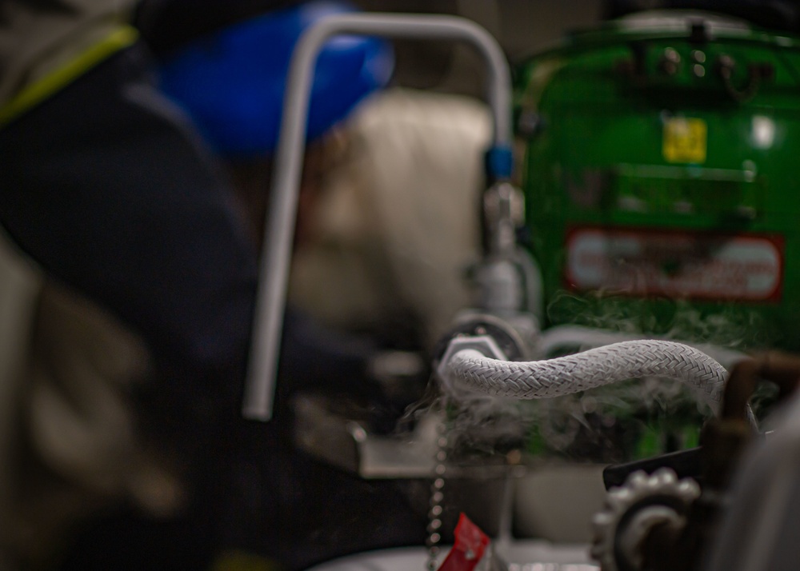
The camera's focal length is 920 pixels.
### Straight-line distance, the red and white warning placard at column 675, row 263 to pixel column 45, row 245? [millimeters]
About 875 mm

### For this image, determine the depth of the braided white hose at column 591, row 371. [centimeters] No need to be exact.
About 70 cm

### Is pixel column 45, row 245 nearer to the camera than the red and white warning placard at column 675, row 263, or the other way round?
The red and white warning placard at column 675, row 263

